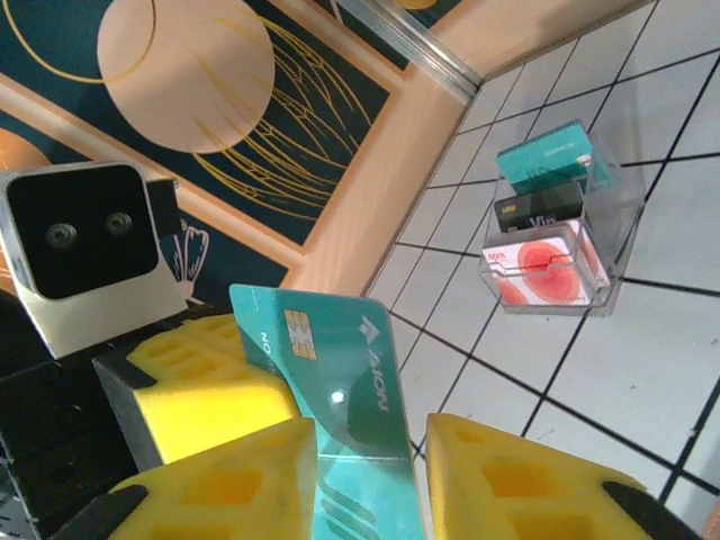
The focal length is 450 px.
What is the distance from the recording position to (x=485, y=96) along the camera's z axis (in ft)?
2.262

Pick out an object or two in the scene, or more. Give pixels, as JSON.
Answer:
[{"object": "clear box", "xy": [552, 228]}]

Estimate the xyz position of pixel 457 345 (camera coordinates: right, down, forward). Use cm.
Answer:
(9.7, 7.1, 44.0)

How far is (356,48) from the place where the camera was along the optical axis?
0.740 m

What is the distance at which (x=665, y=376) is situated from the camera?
25.7 centimetres

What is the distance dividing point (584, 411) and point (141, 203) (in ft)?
0.937

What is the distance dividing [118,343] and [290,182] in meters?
0.606

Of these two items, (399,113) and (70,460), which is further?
(399,113)

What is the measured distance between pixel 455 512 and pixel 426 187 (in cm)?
68.0

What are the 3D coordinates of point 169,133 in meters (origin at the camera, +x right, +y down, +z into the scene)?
(-0.289, -0.215, 0.670)

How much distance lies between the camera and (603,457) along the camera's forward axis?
0.264 m

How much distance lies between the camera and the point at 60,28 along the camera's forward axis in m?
0.611

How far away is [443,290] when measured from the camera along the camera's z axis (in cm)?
51.4

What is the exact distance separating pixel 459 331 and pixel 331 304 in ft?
1.256

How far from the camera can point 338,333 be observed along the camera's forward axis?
0.087m

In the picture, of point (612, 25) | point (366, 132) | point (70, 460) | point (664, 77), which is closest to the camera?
point (70, 460)

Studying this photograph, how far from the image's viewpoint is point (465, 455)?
7.1 centimetres

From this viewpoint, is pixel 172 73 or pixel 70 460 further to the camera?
pixel 172 73
